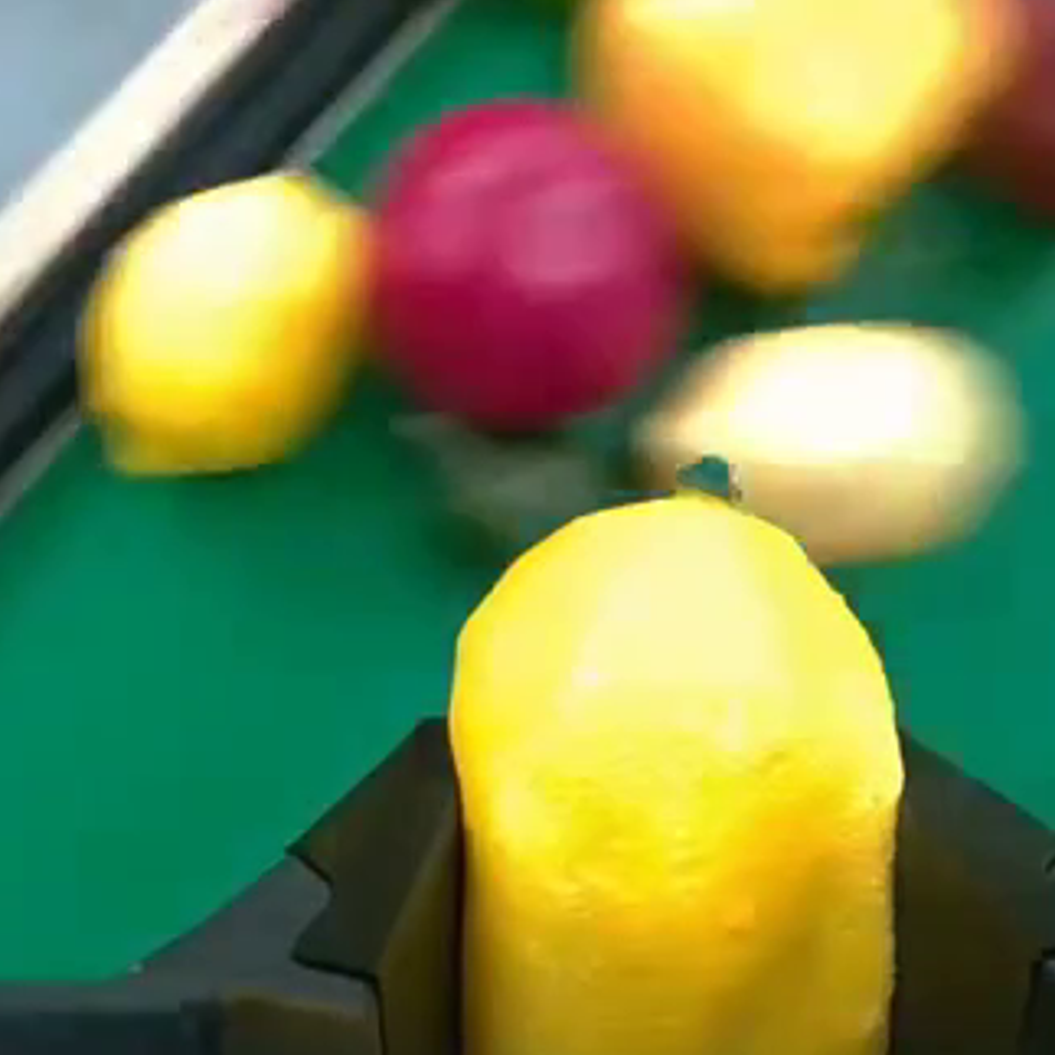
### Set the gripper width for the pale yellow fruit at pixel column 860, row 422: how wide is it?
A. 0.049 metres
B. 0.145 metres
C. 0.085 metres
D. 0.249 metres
A

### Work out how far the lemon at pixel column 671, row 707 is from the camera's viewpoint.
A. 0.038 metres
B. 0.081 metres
B

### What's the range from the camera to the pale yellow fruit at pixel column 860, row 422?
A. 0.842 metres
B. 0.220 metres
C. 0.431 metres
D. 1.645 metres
B

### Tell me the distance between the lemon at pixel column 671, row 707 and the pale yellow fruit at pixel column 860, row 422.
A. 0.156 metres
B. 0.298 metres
A

